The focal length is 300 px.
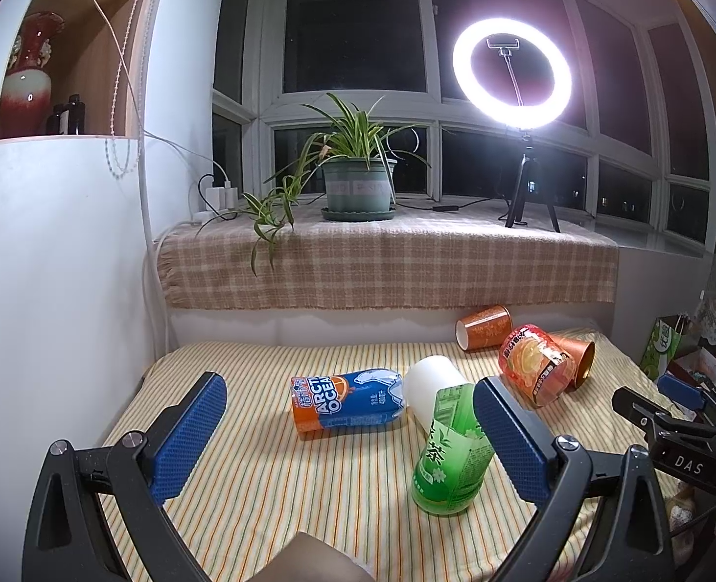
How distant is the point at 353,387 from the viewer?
0.314m

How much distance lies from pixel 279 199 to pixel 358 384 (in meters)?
0.275

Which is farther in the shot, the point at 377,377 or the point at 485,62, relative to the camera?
the point at 485,62

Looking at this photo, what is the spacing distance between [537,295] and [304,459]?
0.482 meters

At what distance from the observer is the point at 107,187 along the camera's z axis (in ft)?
1.070

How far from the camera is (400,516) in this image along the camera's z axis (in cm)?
21.6

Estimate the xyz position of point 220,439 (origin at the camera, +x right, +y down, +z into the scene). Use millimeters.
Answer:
(-159, 173, 295)

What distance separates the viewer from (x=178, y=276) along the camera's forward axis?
472 mm

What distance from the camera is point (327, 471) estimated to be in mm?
268

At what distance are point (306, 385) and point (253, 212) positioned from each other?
273 millimetres

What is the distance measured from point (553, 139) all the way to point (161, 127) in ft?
4.940

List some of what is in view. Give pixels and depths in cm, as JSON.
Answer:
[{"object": "bed", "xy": [297, 492], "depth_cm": 24.1}]

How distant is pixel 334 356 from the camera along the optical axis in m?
0.481

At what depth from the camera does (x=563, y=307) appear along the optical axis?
20.17 inches

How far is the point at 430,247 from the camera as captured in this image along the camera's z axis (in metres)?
0.466

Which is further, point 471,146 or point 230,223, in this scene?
point 471,146

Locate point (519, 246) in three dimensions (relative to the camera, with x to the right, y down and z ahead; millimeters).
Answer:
(279, -77, 466)

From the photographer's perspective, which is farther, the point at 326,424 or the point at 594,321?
the point at 594,321
